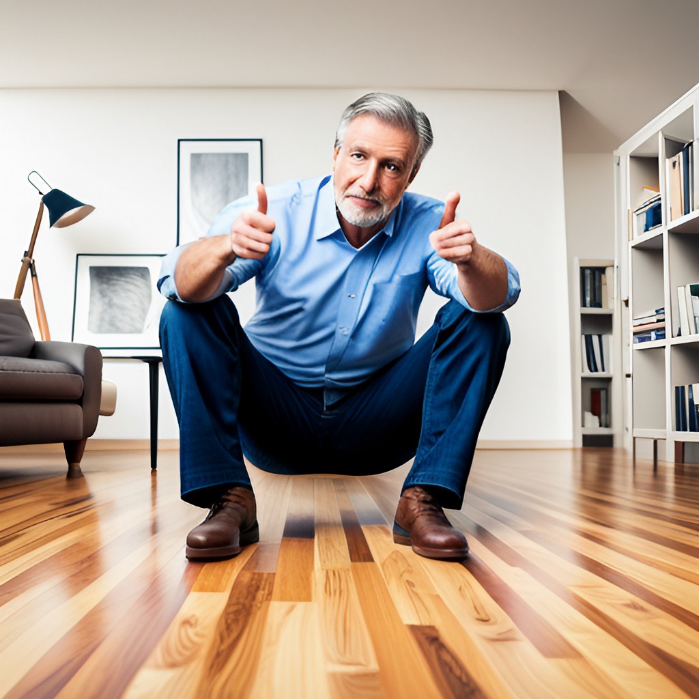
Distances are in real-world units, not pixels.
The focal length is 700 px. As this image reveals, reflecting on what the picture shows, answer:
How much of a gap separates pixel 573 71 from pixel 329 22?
193 cm

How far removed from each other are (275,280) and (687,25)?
4.41m

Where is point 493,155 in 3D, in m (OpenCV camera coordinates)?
(1.14, -1.53, 5.54)

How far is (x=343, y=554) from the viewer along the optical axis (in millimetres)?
1228

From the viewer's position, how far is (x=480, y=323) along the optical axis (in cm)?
133

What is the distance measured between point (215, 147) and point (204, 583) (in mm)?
4863

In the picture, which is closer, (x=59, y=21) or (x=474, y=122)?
(x=59, y=21)

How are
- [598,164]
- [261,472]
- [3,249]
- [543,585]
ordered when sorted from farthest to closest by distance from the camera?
1. [598,164]
2. [3,249]
3. [261,472]
4. [543,585]

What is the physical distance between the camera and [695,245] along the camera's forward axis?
4.02 meters

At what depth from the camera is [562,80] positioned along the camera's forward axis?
5.39 m

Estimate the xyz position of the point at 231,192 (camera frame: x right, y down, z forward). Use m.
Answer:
(-0.91, -1.22, 5.42)

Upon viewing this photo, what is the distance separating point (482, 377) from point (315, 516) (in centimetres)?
65

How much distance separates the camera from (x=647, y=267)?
4.52 meters

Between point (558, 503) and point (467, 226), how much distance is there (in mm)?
1176

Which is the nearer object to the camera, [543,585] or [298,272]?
[543,585]

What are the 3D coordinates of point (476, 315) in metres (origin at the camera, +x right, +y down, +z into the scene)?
(0.24, -0.06, 1.33)

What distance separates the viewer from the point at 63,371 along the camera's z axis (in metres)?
3.00

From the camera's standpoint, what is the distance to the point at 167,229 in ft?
17.7

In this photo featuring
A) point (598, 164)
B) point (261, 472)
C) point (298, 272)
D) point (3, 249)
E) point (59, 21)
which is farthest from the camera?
point (598, 164)

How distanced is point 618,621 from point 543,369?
187 inches

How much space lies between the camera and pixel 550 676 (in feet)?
2.11

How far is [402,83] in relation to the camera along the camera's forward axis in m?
5.47

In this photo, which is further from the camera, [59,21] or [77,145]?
[77,145]
